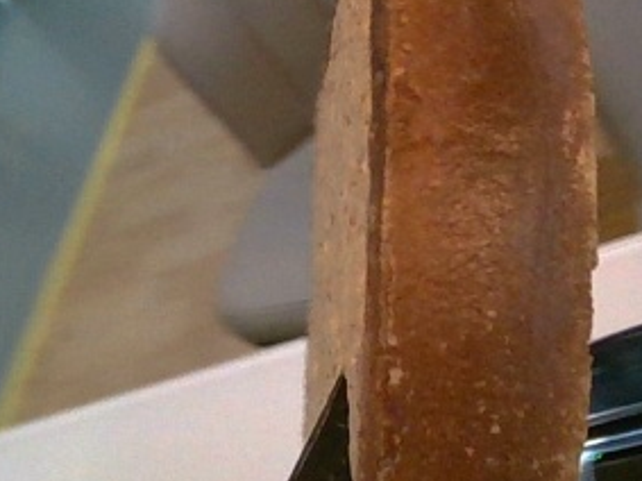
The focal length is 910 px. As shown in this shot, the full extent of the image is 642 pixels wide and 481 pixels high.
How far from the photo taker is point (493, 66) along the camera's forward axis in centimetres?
6.9

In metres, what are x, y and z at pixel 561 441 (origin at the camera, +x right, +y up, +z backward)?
(0.018, -0.015, -0.070)

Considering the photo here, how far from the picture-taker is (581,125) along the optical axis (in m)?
0.07

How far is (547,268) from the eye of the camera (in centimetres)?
6.9

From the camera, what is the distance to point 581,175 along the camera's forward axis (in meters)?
0.07

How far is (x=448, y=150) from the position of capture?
0.221 feet

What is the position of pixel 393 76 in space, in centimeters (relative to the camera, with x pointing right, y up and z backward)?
(0.6, 1.3, -6.8)

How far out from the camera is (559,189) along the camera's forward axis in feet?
0.23

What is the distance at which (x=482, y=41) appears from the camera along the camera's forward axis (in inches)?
2.74

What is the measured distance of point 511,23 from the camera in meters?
0.07

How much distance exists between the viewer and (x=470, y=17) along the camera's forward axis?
70mm
